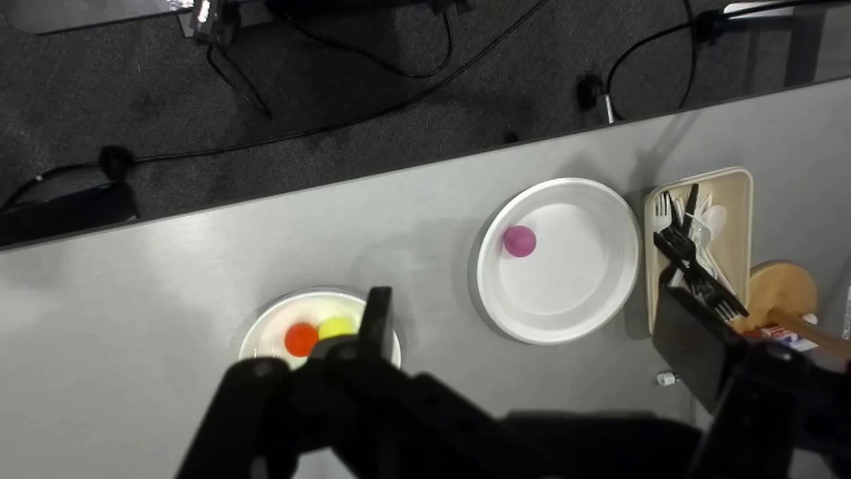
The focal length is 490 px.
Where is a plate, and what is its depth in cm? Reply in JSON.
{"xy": [566, 287], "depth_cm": 66.2}
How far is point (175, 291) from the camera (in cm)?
55.6
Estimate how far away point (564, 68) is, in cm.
133.1
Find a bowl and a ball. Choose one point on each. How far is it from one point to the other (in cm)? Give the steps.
Bowl: at (256, 335), depth ~ 54.3 cm
Ball: at (519, 240), depth ~ 59.4 cm
Difference in the image plane ~ 32.0 cm
Depth difference = 59.4 - 54.3 = 5.1 cm
Distance = sqrt(difference in the image plane**2 + depth difference**2) = sqrt(32.0**2 + 5.1**2) = 32.4 cm
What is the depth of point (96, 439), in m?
0.586
